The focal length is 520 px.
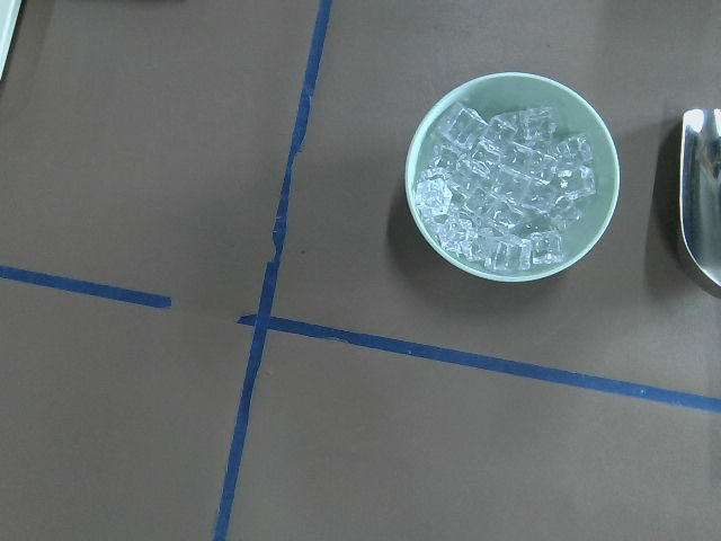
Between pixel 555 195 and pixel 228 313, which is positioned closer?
pixel 555 195

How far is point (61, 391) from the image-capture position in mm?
400

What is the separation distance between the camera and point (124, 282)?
1.317ft

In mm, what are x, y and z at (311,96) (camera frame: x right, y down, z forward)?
(-39, -133, 402)

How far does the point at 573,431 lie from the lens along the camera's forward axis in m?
0.38

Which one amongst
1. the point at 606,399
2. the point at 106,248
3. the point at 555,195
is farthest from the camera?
the point at 106,248

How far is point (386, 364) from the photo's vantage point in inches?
15.26

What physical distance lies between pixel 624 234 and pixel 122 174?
384mm

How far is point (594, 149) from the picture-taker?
0.34m

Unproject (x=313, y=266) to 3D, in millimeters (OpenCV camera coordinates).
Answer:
(-36, -2, 394)

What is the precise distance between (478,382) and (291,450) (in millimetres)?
147

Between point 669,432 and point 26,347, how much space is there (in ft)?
1.59

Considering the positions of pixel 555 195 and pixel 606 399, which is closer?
pixel 555 195

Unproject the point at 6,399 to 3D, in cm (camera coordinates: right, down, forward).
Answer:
(-27.5, 10.1, 40.2)

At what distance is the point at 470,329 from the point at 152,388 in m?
0.24

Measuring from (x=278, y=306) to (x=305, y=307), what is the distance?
21mm

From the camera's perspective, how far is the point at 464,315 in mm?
387

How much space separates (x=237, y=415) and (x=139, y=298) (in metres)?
0.12

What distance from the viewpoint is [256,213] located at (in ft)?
1.31

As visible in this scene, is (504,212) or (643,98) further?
(643,98)

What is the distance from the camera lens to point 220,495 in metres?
0.39

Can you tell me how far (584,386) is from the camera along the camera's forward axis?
38.0 cm

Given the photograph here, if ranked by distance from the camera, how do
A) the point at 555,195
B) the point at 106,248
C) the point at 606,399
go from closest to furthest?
the point at 555,195
the point at 606,399
the point at 106,248
